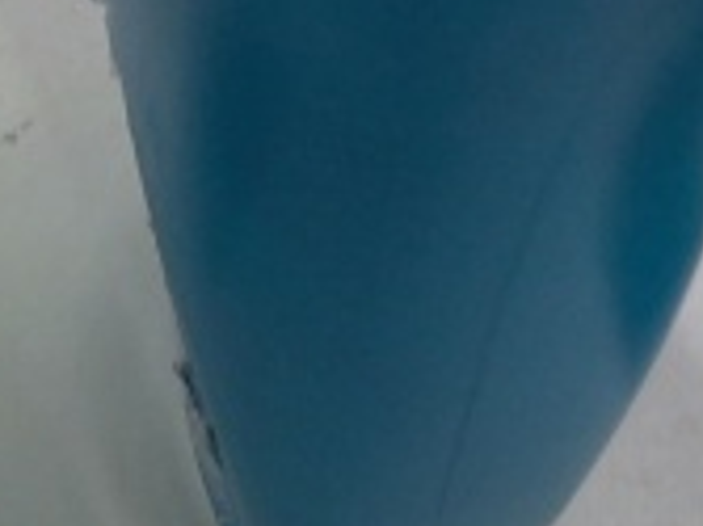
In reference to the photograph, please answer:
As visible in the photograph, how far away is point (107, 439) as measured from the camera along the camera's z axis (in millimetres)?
155

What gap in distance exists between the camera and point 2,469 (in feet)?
0.496

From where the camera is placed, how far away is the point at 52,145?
184mm

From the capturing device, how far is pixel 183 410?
0.520 ft

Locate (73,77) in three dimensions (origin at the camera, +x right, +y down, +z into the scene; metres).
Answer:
(-0.060, -0.040, 0.192)

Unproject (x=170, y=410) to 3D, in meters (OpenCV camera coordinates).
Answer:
(-0.032, 0.026, 0.158)

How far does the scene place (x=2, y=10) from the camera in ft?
0.657

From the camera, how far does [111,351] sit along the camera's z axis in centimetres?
16.3

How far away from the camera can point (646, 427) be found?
0.531ft

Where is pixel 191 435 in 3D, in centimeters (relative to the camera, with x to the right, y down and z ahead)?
(-2.7, 2.9, 15.3)

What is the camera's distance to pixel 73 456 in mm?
153

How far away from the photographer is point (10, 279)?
168 mm
